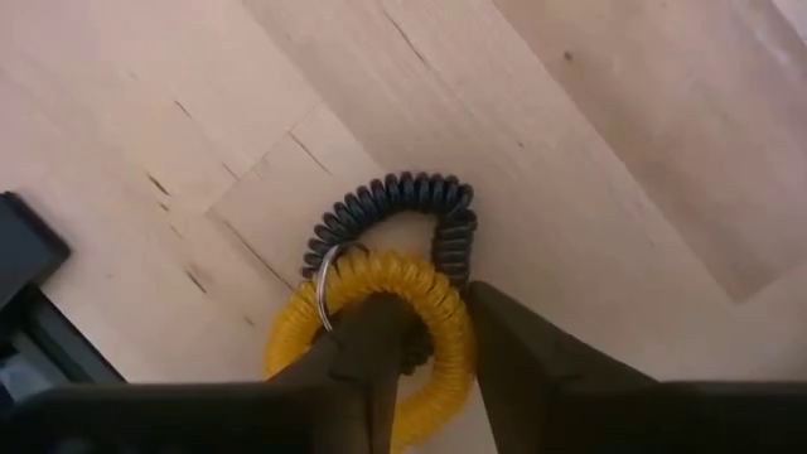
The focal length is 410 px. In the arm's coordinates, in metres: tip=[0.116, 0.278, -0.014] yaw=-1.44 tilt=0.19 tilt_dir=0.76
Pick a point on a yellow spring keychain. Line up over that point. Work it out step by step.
Yellow spring keychain: pixel (429, 296)
Spot straight below the gripper: (439, 299)
Error right in the image ≈ -0.002 m
Error up in the image ≈ 0.004 m
Image right, in the arm's axes = (cos(yaw), sin(yaw)) = (cos(-1.44), sin(-1.44)) = (0.130, -0.991)
Image up, in the arm's axes = (-sin(yaw), cos(yaw)) = (0.991, 0.130)
Move = error right × image right + error up × image up = -0.002 × (0.130, -0.991) + 0.004 × (0.991, 0.130) = (0.004, 0.003) m
Target = tip + move = (0.116, 0.278) + (0.004, 0.003) = (0.120, 0.281) m
Length of the move = √(0.004² + 0.003²) = 0.005 m
Lined up before moving (within 0.02 m)? 0.005 < 0.02, so yes
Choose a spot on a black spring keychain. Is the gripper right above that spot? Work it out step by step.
Black spring keychain: pixel (392, 203)
Spot straight below the gripper: (439, 299)
Error right in the image ≈ -0.012 m
Error up in the image ≈ 0.026 m
Image right, in the arm's axes = (cos(yaw), sin(yaw)) = (cos(-1.44), sin(-1.44)) = (0.130, -0.991)
Image up, in the arm's axes = (-sin(yaw), cos(yaw)) = (0.991, 0.130)
Move = error right × image right + error up × image up = -0.012 × (0.130, -0.991) + 0.026 × (0.991, 0.130) = (0.024, 0.015) m
Target = tip + move = (0.116, 0.278) + (0.024, 0.015) = (0.140, 0.293) m
Length of the move = √(0.024² + 0.015²) = 0.028 m
Lined up (within 0.02 m)? 0.028 ≥ 0.02, so no
